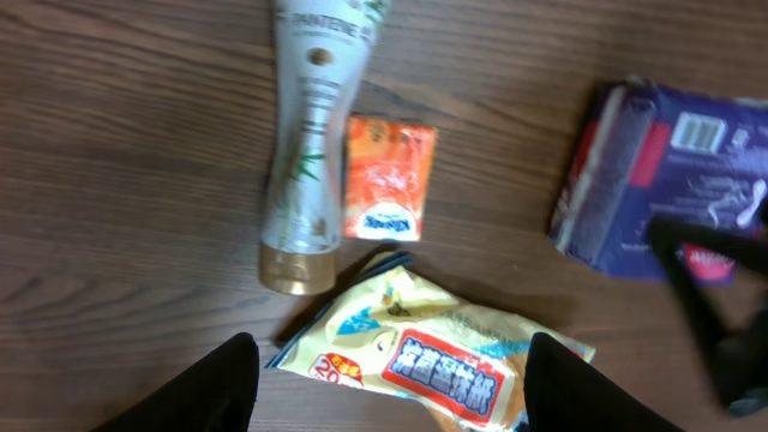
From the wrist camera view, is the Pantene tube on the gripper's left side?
yes
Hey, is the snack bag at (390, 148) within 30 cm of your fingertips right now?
yes
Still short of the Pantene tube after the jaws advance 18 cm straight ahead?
no
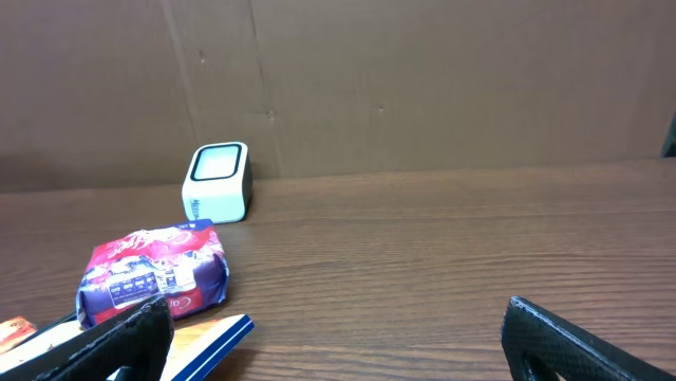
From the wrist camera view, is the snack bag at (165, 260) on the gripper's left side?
yes
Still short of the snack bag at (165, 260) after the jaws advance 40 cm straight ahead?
no
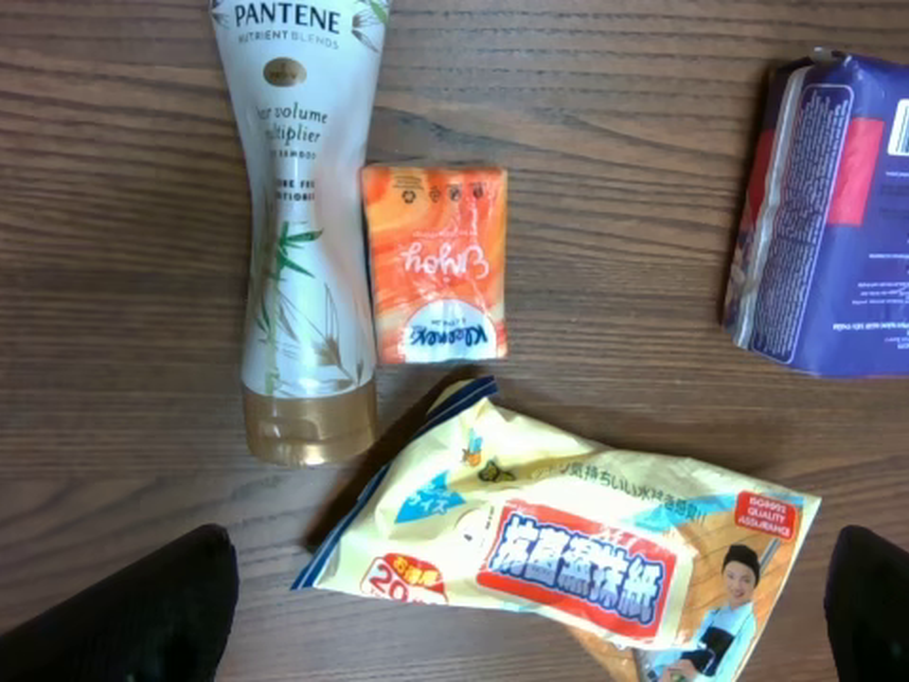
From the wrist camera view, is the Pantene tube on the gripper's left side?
yes
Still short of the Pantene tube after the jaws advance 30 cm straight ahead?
no
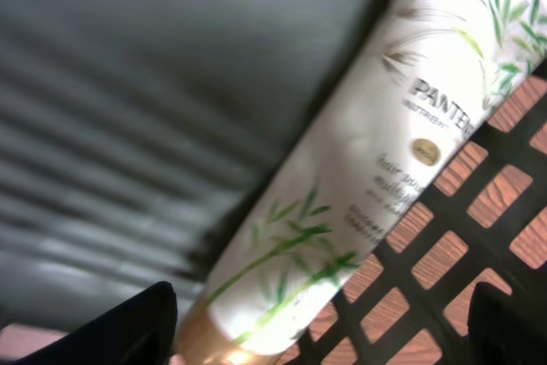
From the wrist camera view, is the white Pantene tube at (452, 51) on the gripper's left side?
no
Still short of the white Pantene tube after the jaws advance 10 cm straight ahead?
no
